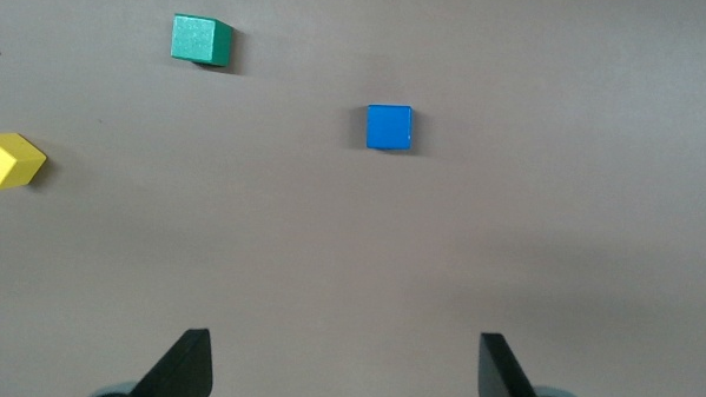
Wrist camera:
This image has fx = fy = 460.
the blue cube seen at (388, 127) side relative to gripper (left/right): right
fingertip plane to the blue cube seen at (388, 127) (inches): 15
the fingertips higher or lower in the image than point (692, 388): higher
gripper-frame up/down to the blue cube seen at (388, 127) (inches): 3 up
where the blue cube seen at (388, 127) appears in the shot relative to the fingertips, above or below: above
